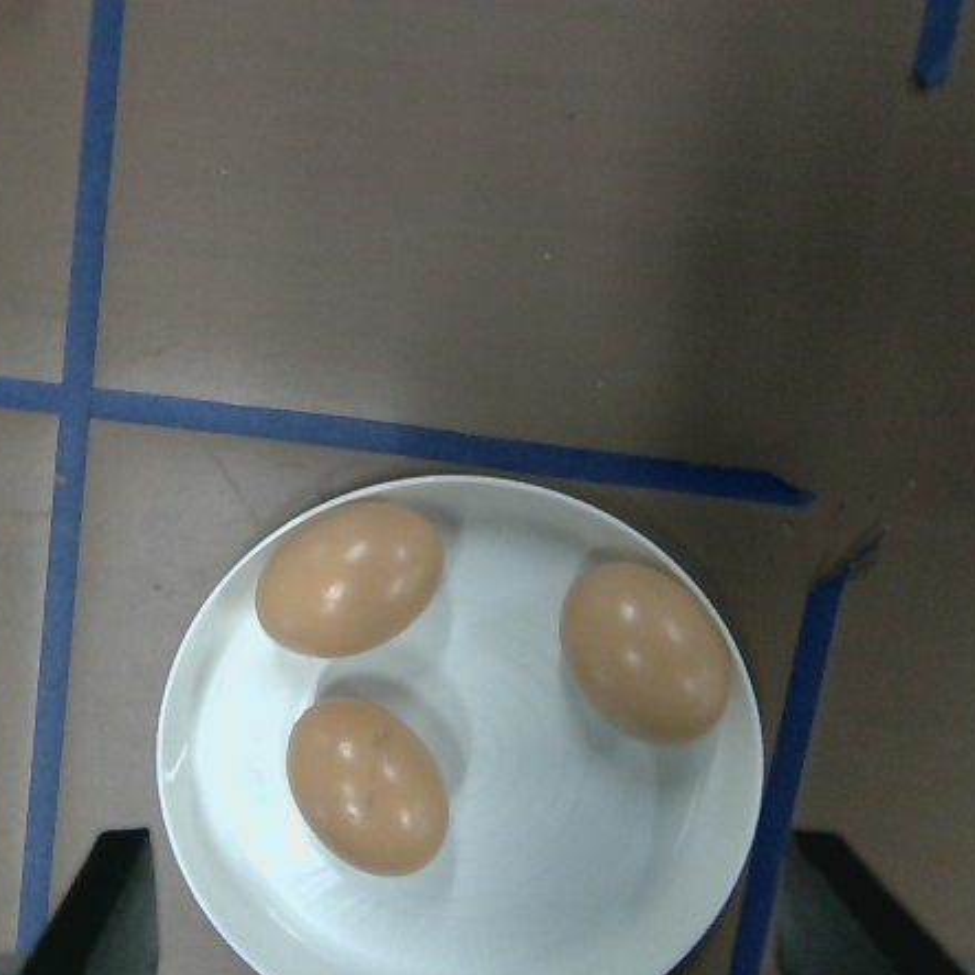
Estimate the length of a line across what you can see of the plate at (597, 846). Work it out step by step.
Real size ≈ 18.5 cm
Edge pixels: (157, 761), (760, 761)
Size in pixels = 760 - 157 = 603 px
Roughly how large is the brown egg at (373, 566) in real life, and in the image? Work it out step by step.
Real size ≈ 5.7 cm
Edge pixels: (263, 622), (438, 534)
Size in pixels = sqrt((438 - 263)^2 + (622 - 534)^2) = 196 px
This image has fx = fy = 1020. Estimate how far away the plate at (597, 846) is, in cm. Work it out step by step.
Distance = focal length * real size / size in pixels = 1020 * 18.5 / 603 = 31.3 cm
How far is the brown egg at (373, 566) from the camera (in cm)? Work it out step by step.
Distance = focal length * real size / size in pixels = 1020 * 5.7 / 196 = 29.7 cm
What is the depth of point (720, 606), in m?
0.315
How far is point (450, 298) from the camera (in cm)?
30.8
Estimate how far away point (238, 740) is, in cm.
32.8
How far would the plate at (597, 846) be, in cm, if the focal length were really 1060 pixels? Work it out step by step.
Distance = focal length * real size / size in pixels = 1060 * 18.5 / 603 = 32.5 cm
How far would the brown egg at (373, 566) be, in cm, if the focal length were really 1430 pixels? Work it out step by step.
Distance = focal length * real size / size in pixels = 1430 * 5.7 / 196 = 41.6 cm
